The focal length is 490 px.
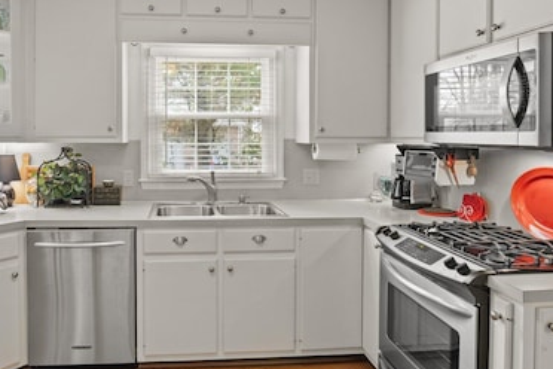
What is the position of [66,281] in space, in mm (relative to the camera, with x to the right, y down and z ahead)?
(-1173, 541, 2674)

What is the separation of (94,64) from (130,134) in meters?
0.58

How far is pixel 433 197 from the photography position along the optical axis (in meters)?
3.24

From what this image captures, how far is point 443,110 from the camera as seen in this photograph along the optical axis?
2.52 m

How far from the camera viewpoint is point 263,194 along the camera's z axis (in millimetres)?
3543

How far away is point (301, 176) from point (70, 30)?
1.85 m

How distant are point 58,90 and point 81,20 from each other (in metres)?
0.46

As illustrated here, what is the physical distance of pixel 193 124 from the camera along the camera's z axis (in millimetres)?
3458

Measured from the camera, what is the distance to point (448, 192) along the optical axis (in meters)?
3.18

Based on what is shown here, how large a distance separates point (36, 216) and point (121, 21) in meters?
1.29

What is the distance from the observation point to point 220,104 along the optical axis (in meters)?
3.48

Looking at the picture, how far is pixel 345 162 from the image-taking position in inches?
143

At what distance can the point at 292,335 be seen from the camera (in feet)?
9.67

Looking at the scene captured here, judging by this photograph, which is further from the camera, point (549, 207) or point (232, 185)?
point (232, 185)

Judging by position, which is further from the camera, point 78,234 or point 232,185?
point 232,185

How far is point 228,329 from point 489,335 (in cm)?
144

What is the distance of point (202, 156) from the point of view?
3489 mm

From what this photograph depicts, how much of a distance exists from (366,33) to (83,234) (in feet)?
7.10

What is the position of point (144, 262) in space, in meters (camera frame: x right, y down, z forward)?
(-0.74, 0.43, 2.74)

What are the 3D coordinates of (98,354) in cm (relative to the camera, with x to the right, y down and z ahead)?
(-100, 95, 276)

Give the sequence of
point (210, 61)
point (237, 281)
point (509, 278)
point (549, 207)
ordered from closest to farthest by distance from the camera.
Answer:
point (509, 278) < point (549, 207) < point (237, 281) < point (210, 61)

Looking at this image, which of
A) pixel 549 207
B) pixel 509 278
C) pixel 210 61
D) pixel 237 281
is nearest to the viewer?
pixel 509 278
